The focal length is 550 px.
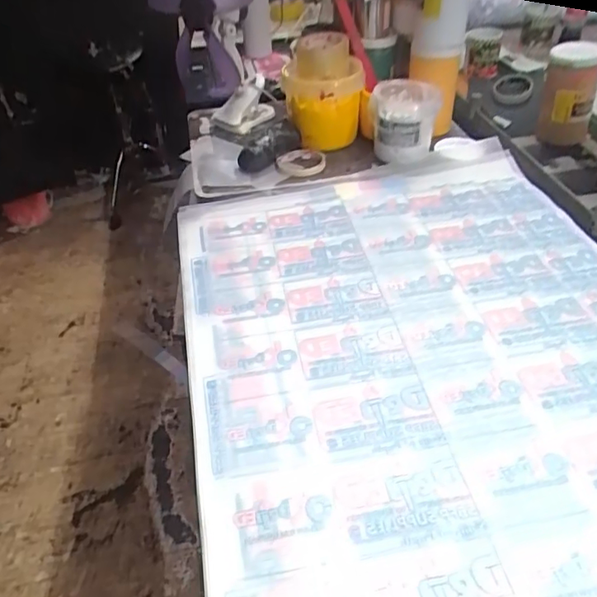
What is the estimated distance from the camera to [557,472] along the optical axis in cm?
54.4

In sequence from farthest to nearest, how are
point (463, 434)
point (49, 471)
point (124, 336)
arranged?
point (124, 336), point (49, 471), point (463, 434)

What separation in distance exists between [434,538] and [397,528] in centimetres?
3.3

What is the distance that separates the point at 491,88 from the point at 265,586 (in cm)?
126.3

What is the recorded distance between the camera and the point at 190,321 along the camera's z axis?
2.448 ft

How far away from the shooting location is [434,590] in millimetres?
466

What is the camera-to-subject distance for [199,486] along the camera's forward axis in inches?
21.83

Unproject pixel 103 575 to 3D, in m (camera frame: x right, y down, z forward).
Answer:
(-0.455, 0.647, 1.281)

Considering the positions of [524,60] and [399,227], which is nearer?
[399,227]

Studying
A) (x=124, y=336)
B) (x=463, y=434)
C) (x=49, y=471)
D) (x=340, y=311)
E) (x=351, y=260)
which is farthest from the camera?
(x=124, y=336)

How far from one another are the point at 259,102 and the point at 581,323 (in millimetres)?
870

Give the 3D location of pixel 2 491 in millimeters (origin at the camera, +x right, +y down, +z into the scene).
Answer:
(-798, 522, 1483)

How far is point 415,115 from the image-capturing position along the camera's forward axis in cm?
98.0

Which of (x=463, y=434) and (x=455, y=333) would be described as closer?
(x=463, y=434)

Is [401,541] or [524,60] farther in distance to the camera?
[524,60]

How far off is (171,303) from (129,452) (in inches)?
27.39

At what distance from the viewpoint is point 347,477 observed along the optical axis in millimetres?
548

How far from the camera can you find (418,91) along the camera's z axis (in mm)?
1052

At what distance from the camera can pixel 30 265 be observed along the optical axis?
7.436ft

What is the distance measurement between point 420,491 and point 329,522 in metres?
0.09

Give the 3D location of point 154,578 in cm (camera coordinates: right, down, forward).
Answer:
(-34.0, 66.1, 129.8)

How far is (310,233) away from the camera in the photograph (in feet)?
2.90

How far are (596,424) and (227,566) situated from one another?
40.7cm
